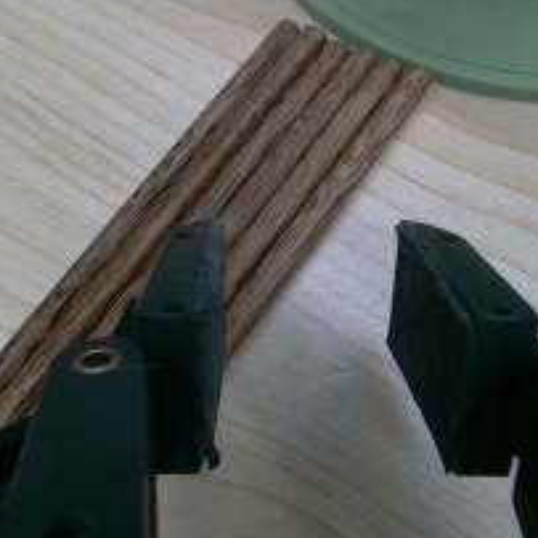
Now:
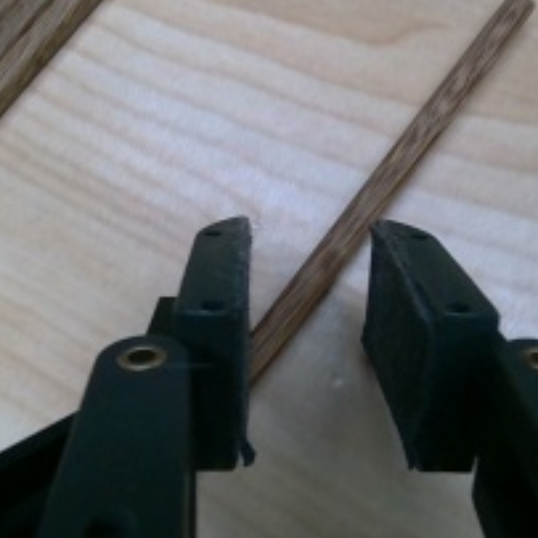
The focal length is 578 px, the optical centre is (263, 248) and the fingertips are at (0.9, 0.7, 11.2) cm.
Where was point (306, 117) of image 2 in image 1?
out of view
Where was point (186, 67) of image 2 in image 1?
[465, 209]
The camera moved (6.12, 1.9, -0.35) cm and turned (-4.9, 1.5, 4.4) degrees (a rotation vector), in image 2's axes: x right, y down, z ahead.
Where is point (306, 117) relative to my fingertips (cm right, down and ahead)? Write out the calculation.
Match in image 1: out of view, so can't triangulate
Estimated depth ≈ 13.2 cm
Right of the camera = (x - centre x) × depth / focal length = (306 - 263) × 13.2 / 578 = 1.0 cm
Down from the camera = (y - centre y) × depth / focal length = (117 - 248) × 13.2 / 578 = -3.0 cm
Offset = (right, down, depth) - fingertips = (1.0, -3.0, 13.2) - (0.9, 0.7, 11.2) = (0.1, -3.7, 2.0) cm
Between the fingers? no
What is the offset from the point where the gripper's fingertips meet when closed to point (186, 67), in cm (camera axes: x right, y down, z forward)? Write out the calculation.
Match in image 1: (465, 209)
Lens distortion: small
Without the rotation = (465, 209) rotated by (4.9, -1.5, -4.4) degrees = (445, 145)
Disparity in x = 445 - 186 = 259 px
Pixels from centre = 445 - 263 = 182 px
Depth = (focal length × move right - pixels from centre × move ahead) / disparity = (578 × 6.12 - 182 × (-0.35)) / 259 = (3537.36 - (-63.7)) / 259 = 3601.06 / 259 = 13.9 cm
Right of the camera = (x - centre x) × depth / focal length = (186 - 263) × 13.9 / 578 = -1.9 cm
Down from the camera = (y - centre y) × depth / focal length = (67 - 248) × 13.9 / 578 = -4.4 cm
Offset = (right, down, depth) - fingertips = (-1.9, -4.4, 13.9) - (0.9, 0.7, 11.2) = (-2.8, -5.1, 2.7) cm
Between the fingers? no
